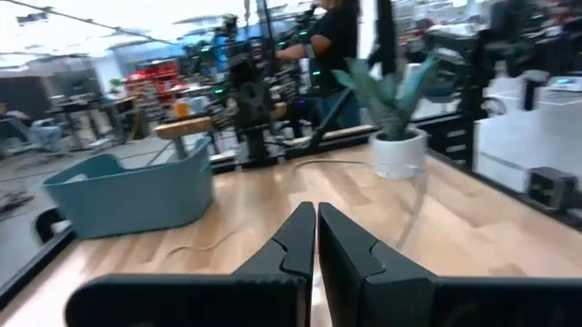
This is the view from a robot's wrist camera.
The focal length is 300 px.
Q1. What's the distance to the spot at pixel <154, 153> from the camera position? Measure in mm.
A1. 4499

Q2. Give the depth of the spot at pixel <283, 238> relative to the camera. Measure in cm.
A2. 7.6

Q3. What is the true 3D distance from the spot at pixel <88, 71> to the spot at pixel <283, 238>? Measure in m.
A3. 5.779

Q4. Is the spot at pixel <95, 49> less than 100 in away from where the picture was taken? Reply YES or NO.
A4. NO

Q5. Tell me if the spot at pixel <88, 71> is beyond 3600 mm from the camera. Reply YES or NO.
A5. YES

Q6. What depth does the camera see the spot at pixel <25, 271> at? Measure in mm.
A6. 446

